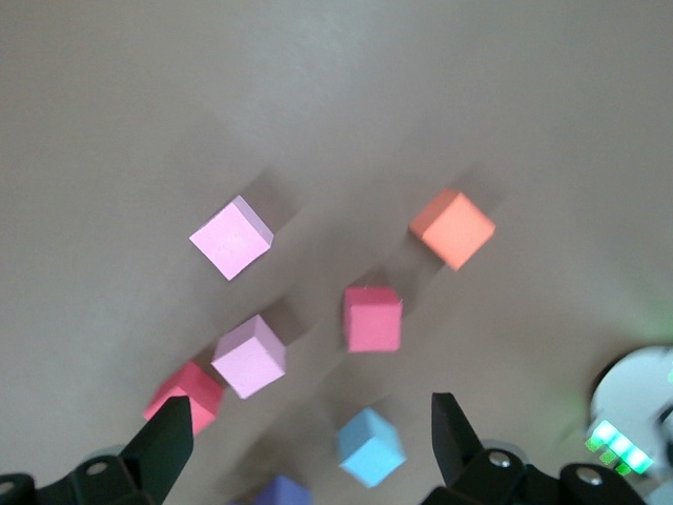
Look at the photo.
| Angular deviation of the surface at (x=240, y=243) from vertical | 89 deg |
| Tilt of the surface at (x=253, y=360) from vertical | 89 deg |
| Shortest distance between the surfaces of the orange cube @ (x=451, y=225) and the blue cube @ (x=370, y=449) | 229mm |
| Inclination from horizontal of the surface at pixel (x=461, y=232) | 1 deg |
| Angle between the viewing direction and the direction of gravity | 17 deg |
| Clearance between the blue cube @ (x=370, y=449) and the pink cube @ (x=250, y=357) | 140mm |
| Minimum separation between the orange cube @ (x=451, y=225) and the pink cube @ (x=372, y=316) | 67mm |
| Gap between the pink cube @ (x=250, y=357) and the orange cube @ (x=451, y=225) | 208mm |
